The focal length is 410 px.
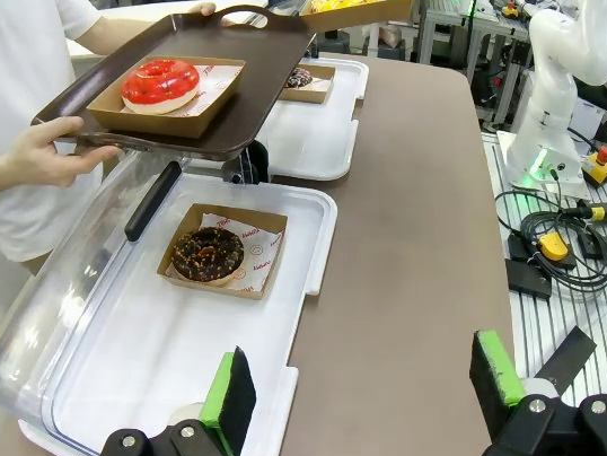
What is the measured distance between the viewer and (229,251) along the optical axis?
52.0 cm

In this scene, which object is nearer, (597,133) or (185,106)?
(185,106)

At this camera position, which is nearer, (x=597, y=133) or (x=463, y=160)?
(x=463, y=160)

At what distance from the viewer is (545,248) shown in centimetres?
70.2

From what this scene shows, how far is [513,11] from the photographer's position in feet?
6.362

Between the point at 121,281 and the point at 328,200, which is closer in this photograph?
the point at 121,281

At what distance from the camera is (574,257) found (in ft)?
2.357

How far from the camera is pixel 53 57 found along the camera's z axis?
0.556 m

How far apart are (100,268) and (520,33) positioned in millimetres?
2320

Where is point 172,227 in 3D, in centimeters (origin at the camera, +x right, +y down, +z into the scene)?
(-19.3, -0.1, 57.9)

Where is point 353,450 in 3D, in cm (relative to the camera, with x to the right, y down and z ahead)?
(4.9, 22.9, 37.4)

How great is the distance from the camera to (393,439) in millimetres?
382

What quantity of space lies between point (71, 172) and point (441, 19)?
2189mm

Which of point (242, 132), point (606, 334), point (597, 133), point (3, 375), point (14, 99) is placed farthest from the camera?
point (597, 133)

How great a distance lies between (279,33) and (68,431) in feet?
2.086

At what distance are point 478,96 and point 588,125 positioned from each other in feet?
2.643

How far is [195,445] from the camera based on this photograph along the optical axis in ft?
0.323

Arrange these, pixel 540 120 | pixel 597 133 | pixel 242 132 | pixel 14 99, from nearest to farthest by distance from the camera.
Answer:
pixel 242 132 < pixel 14 99 < pixel 540 120 < pixel 597 133

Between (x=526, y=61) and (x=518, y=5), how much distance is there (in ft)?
1.246

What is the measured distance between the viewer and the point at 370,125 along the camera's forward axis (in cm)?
77.6

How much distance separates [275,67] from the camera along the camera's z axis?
51.9cm

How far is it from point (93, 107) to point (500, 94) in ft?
8.150

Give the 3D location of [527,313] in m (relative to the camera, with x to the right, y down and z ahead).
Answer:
(0.400, 0.153, 0.645)
